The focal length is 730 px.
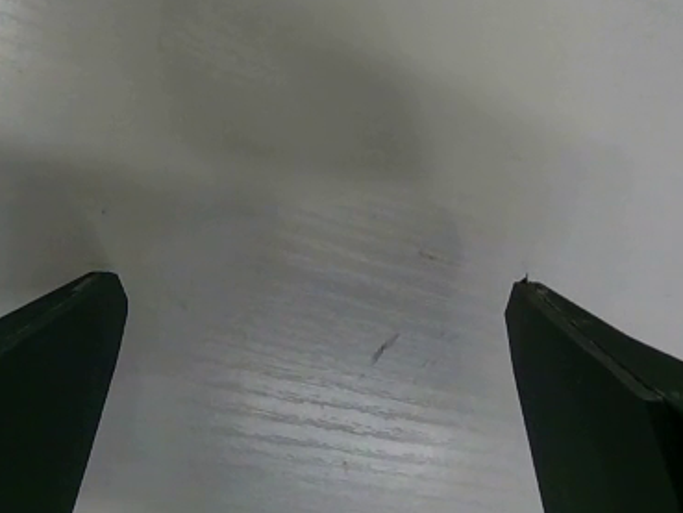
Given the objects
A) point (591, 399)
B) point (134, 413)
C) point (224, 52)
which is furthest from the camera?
point (134, 413)

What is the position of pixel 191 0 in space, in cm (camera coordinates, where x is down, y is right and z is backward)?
(-5.1, -3.0, -14.1)

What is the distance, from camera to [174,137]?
15.0cm

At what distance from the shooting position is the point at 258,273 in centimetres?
16.6

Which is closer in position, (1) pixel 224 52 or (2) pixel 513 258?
(1) pixel 224 52

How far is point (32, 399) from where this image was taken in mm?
110

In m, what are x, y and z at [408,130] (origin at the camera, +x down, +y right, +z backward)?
(-0.029, 0.015, -0.166)

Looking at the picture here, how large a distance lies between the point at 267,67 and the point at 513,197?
7.0 cm

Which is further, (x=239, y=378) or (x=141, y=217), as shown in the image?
(x=239, y=378)

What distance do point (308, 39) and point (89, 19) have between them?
0.144 feet

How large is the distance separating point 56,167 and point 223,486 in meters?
0.088

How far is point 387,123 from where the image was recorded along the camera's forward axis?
16.4 cm

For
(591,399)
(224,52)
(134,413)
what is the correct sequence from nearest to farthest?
(591,399)
(224,52)
(134,413)

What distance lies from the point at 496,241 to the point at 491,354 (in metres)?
0.032

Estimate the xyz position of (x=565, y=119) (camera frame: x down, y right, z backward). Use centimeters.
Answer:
(-3.4, 5.5, -17.8)

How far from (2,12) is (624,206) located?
15.5cm

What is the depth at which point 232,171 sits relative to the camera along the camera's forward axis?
156mm

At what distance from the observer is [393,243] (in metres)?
0.175

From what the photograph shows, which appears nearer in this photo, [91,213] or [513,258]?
[91,213]

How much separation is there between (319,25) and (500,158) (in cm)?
5.6

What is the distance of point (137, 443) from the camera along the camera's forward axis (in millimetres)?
172

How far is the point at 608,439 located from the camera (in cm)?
9.9

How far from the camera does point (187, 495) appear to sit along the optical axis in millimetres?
181
